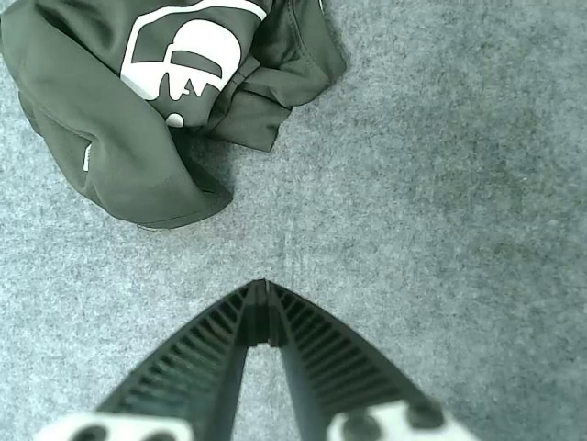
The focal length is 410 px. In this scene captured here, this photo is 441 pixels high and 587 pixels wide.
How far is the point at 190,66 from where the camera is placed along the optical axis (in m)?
0.223

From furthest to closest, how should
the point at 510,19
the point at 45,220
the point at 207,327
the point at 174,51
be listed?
the point at 45,220, the point at 510,19, the point at 174,51, the point at 207,327

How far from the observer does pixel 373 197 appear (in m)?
0.259

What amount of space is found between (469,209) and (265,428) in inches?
7.50

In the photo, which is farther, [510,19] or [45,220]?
[45,220]

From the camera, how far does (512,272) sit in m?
0.252

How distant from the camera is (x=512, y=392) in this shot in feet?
0.834

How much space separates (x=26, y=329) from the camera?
29.2cm

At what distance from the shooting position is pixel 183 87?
0.225 m

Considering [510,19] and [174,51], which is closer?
[174,51]

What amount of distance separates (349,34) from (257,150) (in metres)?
0.092

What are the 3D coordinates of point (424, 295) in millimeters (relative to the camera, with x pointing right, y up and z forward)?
(82, -46, 258)

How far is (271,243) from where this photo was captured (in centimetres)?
26.8

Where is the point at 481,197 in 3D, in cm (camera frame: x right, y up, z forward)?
(11.5, 1.5, 25.2)

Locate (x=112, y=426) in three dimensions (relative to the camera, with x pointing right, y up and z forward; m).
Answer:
(-0.031, -0.035, 0.071)

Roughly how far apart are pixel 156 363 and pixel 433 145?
21.5 cm

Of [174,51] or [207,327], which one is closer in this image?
[207,327]

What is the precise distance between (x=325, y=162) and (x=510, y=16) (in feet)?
0.455

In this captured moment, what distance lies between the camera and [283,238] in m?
0.267

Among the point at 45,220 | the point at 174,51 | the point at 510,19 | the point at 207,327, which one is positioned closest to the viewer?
the point at 207,327

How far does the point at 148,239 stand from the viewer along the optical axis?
27.9cm

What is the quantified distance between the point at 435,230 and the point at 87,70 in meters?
0.219

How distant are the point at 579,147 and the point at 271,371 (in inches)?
9.16
